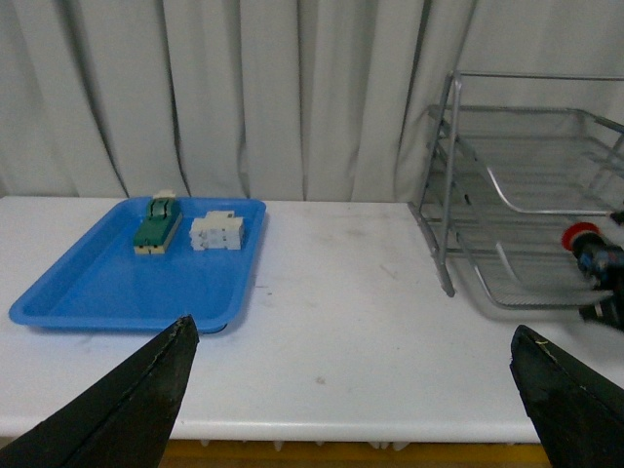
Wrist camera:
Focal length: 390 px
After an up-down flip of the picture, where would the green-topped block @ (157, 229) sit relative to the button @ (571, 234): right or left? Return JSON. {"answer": "left"}
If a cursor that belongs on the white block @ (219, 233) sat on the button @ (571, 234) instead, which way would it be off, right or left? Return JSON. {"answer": "right"}
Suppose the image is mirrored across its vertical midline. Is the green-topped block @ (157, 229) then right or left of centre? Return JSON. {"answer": "right"}
